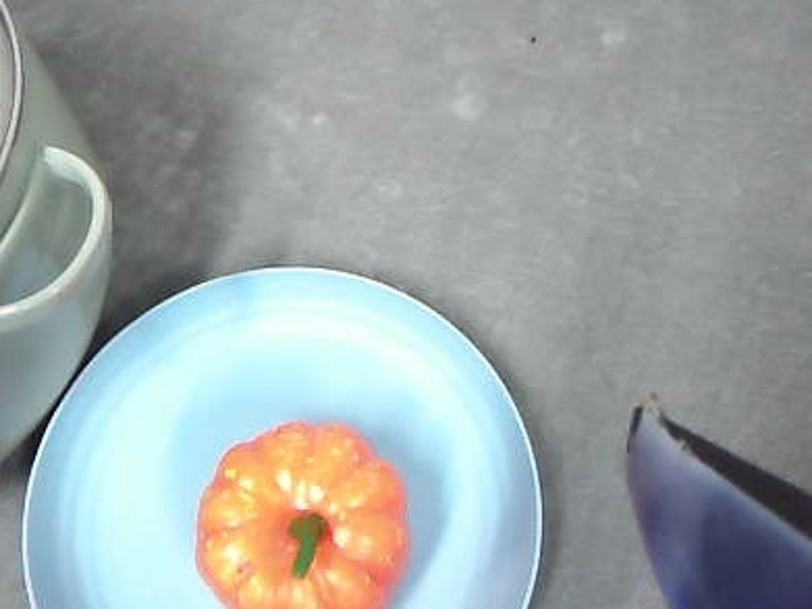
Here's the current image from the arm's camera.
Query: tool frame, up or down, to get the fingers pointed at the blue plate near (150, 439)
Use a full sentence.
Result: In the gripper's frame, pointing straight at the blue plate near (150, 439) requires the gripper to move down.
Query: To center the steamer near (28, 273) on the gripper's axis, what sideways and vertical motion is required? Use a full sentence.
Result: In gripper coordinates, pointing the fingers straight at the steamer near (28, 273) calls for a shift of 10.0 cm to the left and 5.5 cm down.
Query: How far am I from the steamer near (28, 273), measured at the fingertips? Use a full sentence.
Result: The gap between the jaw tips and the steamer near (28, 273) is about 22.3 cm.
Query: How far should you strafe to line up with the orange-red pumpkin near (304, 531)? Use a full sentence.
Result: Centering the tool tip on the orange-red pumpkin near (304, 531) calls for a sideways translation of 0.3 cm to the left.
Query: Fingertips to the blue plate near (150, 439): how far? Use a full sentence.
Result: From the fingertips, the distance to the blue plate near (150, 439) comes to 28.0 cm.
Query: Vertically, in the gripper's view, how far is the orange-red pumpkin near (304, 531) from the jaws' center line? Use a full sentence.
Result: The TCP, moving up or down in the tool frame to center on the orange-red pumpkin near (304, 531), needs to go 13.4 cm down.
